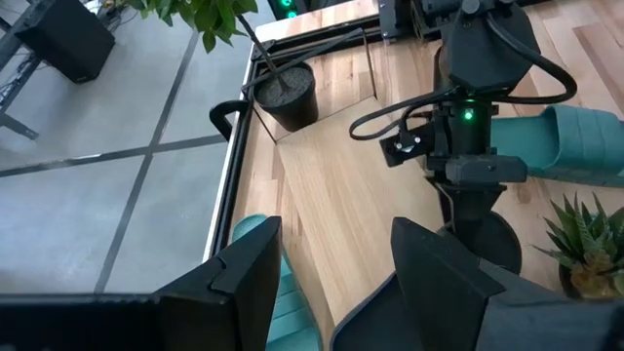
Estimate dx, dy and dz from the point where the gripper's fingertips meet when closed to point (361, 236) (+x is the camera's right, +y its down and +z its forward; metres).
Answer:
(0.056, 0.063, 0.336)

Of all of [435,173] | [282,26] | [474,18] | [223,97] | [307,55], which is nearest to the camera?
[474,18]

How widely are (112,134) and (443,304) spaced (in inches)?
118.50

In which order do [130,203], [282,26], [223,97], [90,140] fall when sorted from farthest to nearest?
[90,140] → [223,97] → [130,203] → [282,26]

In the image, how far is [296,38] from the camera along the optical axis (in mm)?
788

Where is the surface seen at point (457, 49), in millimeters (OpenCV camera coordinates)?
(129, -115, 280)

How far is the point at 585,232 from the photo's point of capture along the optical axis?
31.5 centimetres

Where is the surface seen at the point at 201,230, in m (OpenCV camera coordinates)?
(-0.633, 0.295, 1.770)

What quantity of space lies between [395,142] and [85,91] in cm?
367.1

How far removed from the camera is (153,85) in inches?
107.56

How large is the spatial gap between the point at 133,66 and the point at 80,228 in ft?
5.58

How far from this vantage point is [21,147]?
2877mm

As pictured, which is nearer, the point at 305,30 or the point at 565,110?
the point at 565,110

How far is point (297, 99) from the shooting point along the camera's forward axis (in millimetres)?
557

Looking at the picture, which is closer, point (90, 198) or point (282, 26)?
point (282, 26)

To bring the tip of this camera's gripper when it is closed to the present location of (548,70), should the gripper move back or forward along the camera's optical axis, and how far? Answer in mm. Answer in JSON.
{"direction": "forward", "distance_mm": 140}

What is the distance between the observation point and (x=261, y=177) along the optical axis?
2.013 feet

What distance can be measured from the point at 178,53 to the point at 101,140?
40.71 inches

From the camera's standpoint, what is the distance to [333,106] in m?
0.65

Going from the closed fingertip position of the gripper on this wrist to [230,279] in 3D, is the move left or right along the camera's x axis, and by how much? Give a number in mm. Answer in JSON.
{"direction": "left", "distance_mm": 27}

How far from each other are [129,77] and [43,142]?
948 millimetres

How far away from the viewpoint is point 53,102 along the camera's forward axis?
3131mm

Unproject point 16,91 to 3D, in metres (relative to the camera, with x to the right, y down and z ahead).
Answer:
(-2.722, -0.794, 2.855)

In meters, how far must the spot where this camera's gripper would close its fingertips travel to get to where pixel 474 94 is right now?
0.25

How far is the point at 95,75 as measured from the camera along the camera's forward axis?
10.015ft

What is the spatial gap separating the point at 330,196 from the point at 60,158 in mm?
2994

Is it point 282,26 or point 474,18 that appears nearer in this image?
point 474,18
